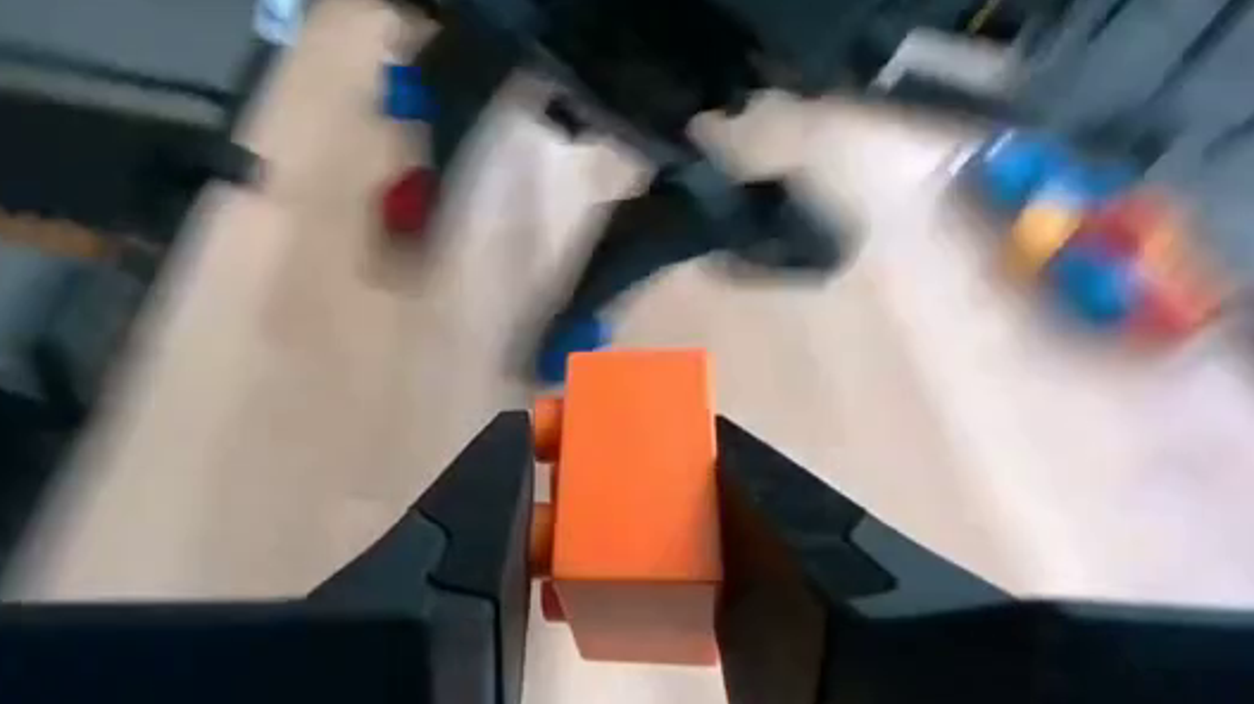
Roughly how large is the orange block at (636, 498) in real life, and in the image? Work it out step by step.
True size ≈ 4.0 cm
Opposite edges: (636, 350), (636, 660)
Size in pixels = 660 − 350 = 310 px
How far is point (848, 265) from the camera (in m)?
0.516
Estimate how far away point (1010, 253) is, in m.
0.566
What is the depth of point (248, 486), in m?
0.306
